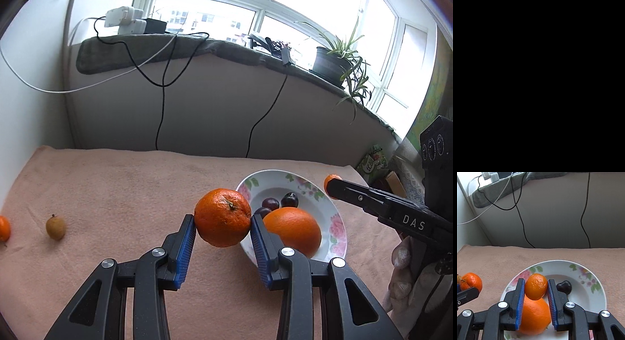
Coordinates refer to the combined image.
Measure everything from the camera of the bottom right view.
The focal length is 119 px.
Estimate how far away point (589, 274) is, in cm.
18.5
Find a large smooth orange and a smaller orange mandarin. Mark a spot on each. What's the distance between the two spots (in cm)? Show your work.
Large smooth orange: pixel (534, 318), depth ≈ 13.6 cm
Smaller orange mandarin: pixel (536, 286), depth ≈ 11.1 cm
Difference across the image ≈ 5.3 cm
Depth difference = 13.6 − 11.1 = 2.5 cm
Straight-line distance = √(difference across the image² + depth difference²) = √(5.3² + 2.5²) = 5.9 cm
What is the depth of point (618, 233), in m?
0.336
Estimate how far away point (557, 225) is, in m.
0.402
